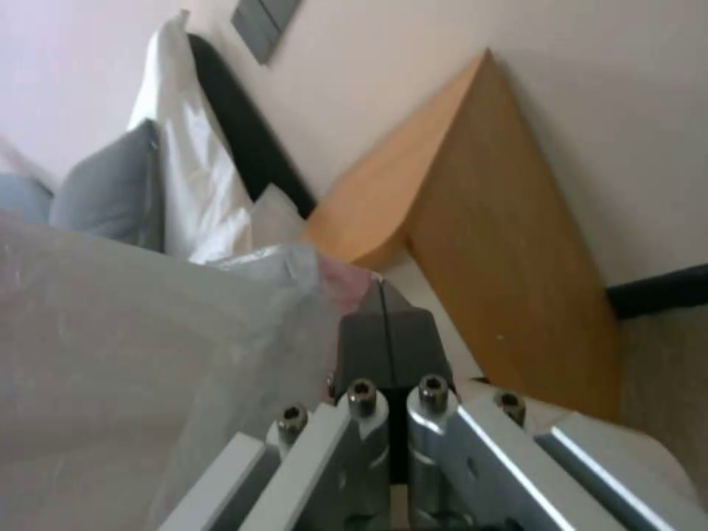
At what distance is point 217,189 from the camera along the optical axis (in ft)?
2.493

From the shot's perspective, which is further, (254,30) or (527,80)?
(254,30)

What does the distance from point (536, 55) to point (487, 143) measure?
0.135m

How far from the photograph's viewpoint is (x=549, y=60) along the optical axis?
488 millimetres

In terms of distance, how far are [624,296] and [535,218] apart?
24.6 cm

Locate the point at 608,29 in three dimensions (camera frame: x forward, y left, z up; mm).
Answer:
(441, -318, 222)

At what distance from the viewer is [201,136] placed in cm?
75.3

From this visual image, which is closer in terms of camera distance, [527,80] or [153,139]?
[527,80]

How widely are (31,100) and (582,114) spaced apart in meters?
1.673

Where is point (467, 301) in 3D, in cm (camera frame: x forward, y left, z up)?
(36.9, -11.8, -2.7)

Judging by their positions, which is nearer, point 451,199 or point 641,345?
point 451,199

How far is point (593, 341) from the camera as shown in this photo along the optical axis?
1.795 feet

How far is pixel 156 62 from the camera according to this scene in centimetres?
72.0

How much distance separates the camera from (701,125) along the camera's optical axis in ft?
1.458

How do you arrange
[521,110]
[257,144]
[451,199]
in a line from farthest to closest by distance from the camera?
[257,144]
[521,110]
[451,199]

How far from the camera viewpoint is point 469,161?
42.0cm

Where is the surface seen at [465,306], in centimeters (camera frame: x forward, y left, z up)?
(36.4, -11.4, -3.0)

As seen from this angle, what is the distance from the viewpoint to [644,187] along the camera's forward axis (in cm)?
51.2

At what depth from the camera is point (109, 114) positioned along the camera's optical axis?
42.89 inches

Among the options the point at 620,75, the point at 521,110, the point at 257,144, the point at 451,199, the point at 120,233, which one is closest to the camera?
the point at 451,199

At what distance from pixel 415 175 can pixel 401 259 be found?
77 millimetres

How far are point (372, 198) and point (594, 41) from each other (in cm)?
32.4

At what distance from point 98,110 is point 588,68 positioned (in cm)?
128.8
